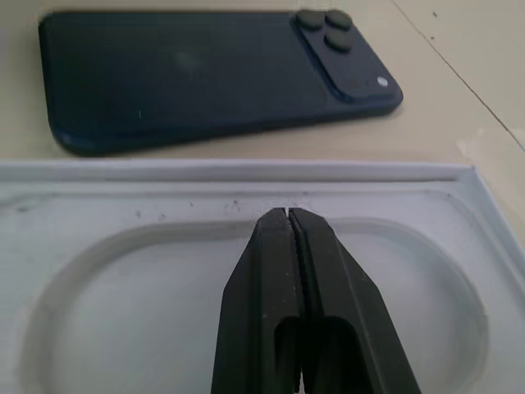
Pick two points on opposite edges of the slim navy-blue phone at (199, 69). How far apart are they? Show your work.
Actual span ≈ 16.7 cm
Edge pixels: (44, 87), (373, 49)
Span in the image = √((373 - 44)² + (87 - 49)²) = 331 px
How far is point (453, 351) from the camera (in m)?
0.104
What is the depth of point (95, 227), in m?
0.096
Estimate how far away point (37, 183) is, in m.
0.098
